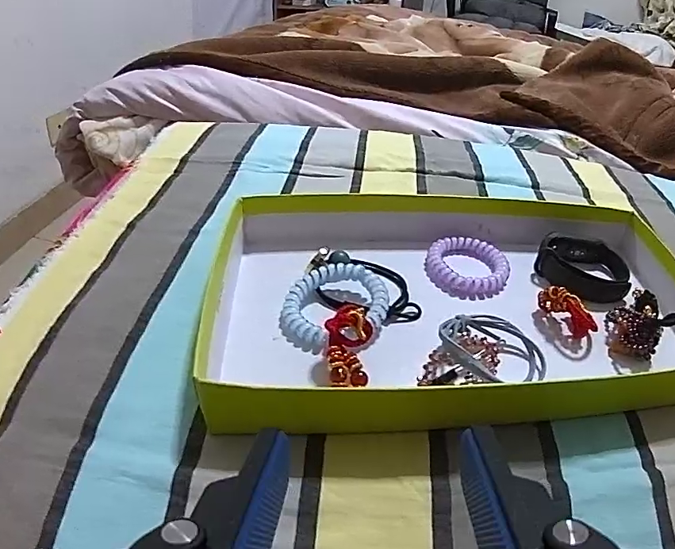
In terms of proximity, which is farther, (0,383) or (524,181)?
(524,181)

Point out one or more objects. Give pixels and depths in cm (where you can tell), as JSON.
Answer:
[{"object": "black wristband", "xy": [582, 267]}, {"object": "brown blanket", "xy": [538, 85], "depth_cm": 71.4}, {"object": "light-blue coil tie", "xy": [328, 309]}, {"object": "shallow lime-green box", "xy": [459, 398], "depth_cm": 18.3}, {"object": "purple coil hair tie", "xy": [467, 265]}]

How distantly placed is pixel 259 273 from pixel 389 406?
129mm

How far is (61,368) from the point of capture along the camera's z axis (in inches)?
8.55

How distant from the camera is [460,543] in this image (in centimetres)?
15.8

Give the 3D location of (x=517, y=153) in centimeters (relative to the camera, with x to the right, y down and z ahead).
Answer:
(17.5, -12.2, 44.9)

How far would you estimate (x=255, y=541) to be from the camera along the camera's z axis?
0.269 ft

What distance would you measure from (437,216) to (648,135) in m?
0.516

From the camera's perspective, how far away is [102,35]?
1.299 metres

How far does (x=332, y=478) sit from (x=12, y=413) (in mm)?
158

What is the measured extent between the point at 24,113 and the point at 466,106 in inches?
45.38

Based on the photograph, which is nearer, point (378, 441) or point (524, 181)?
point (378, 441)

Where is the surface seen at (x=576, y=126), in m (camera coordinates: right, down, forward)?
(0.336, -0.218, 0.617)

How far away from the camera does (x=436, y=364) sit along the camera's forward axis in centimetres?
21.1

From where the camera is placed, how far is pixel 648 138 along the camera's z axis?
59.4 centimetres

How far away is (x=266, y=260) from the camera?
0.293 metres

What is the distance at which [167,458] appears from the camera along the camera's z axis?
18.4cm

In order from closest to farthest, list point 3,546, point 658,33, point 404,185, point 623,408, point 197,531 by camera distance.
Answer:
point 197,531 → point 3,546 → point 623,408 → point 404,185 → point 658,33
